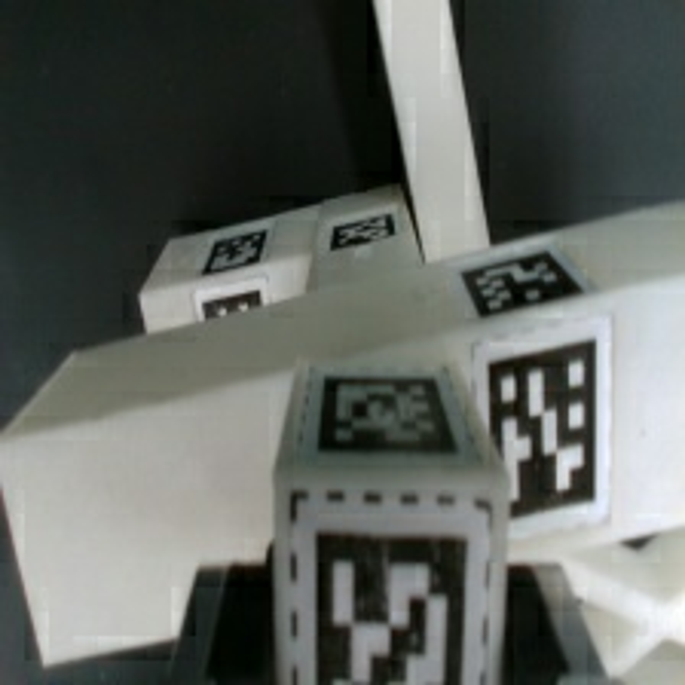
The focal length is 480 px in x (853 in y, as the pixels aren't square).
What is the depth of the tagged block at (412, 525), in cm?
6.3
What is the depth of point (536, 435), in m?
0.099
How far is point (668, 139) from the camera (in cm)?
18.2
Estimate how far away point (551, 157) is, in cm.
18.4
